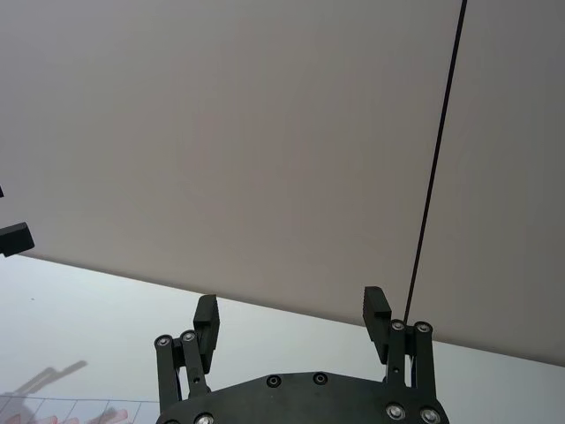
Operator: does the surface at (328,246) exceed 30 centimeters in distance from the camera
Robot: Yes
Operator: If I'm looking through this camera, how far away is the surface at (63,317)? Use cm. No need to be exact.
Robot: Approximately 45 centimeters
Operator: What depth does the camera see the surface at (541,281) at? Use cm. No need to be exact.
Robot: Approximately 36 centimeters
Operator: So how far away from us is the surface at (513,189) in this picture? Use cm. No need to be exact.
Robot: Approximately 34 centimeters
